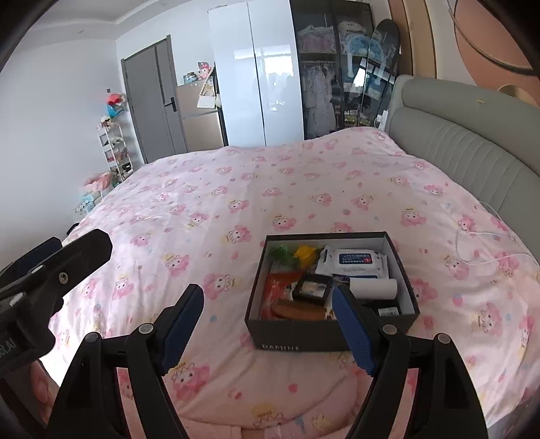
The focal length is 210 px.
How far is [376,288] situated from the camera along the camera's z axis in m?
0.347

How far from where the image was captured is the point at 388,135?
0.984 meters

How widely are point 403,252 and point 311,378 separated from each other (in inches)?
14.35

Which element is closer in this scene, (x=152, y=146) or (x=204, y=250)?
(x=204, y=250)

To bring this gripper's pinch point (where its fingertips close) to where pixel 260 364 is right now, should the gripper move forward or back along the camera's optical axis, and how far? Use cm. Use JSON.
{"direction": "forward", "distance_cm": 20.0}

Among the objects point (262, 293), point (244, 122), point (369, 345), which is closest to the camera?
point (369, 345)

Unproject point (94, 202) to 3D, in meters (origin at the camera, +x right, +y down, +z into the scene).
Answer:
(-1.855, -0.315, 1.645)

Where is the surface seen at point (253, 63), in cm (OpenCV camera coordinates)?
(-12.1, -151.3, 142.2)

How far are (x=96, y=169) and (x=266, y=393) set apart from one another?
2746mm

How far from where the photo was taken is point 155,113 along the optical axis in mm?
2165

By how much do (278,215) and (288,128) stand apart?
1453 mm

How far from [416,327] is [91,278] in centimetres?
88.8

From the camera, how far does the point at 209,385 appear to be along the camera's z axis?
0.966 feet

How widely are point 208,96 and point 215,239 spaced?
1.763 meters

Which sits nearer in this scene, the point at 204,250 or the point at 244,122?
the point at 204,250

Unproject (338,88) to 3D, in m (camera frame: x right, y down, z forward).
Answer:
(0.659, -1.327, 1.520)

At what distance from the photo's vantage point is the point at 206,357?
1.121 ft

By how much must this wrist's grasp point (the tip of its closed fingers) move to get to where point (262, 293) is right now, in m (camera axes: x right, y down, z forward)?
(-0.012, 0.092, 0.291)

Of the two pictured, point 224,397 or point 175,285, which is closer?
point 224,397

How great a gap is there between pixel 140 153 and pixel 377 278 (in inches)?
127.59

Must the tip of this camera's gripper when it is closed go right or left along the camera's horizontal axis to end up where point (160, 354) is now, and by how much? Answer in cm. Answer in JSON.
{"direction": "left", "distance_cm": 4.3}

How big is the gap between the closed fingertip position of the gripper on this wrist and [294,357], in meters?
0.291

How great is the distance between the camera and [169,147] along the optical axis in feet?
8.140

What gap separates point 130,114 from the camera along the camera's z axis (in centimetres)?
212.6

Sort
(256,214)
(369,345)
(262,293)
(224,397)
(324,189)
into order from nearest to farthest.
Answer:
(369,345)
(224,397)
(262,293)
(256,214)
(324,189)

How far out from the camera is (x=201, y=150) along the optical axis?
2083 mm

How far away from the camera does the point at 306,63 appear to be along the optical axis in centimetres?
143.1
